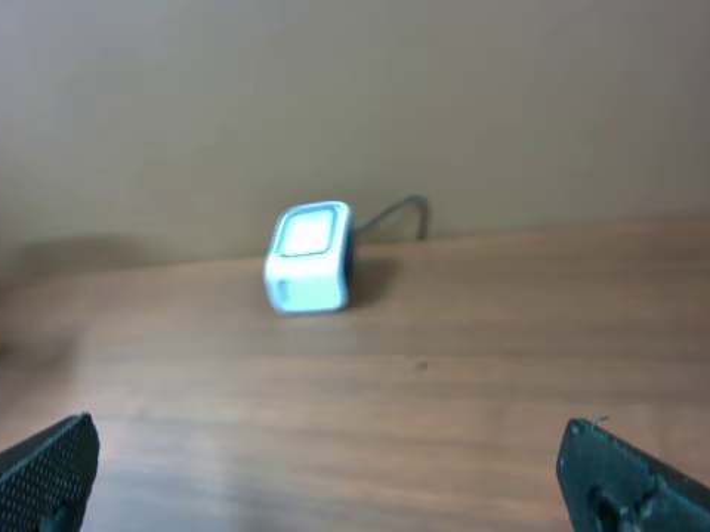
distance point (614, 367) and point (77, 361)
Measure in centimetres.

roughly 59 cm

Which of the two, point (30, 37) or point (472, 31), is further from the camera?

It's point (30, 37).

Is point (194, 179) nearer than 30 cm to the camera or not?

no

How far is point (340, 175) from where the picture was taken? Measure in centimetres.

The camera is 64 cm from point (340, 175).

